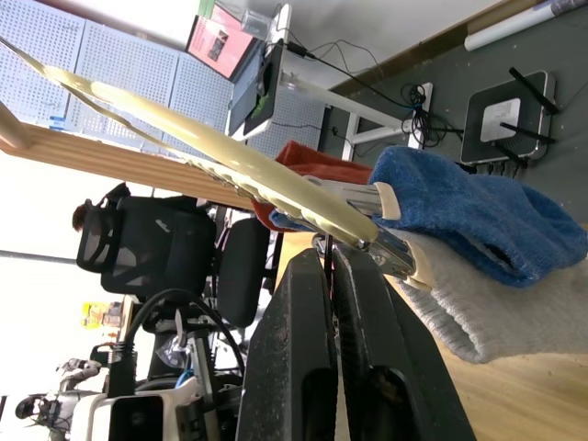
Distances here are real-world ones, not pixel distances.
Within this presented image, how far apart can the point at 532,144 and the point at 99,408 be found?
3.728 ft

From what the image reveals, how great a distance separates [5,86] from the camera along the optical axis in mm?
1370

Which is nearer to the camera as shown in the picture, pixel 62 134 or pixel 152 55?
pixel 62 134

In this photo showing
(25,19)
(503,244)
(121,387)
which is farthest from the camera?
(25,19)

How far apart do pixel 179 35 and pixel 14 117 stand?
4.444 ft

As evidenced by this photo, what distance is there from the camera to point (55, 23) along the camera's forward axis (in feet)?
4.558

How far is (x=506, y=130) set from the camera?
104.8 centimetres

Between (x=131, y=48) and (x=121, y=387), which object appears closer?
(x=121, y=387)

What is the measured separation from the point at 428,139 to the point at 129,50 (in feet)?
4.216

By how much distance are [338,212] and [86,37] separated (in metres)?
1.754

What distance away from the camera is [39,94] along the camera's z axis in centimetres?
140.9

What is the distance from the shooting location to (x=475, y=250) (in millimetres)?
138

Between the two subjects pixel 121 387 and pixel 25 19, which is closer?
pixel 121 387

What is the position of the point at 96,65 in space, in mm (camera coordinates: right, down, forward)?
(-819, -629, 1460)

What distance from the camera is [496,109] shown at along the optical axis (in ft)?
3.589

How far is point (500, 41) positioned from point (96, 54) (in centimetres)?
153.6

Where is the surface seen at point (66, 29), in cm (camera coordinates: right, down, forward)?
(-91.0, -74.9, 140.6)

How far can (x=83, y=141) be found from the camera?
0.426m

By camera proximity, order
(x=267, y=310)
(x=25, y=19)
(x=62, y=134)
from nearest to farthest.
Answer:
(x=267, y=310), (x=62, y=134), (x=25, y=19)

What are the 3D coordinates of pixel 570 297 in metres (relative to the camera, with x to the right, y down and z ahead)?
(0.130, 0.038, 0.166)

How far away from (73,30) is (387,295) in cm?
179.2

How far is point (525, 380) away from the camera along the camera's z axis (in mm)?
287

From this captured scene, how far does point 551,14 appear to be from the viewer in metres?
1.046
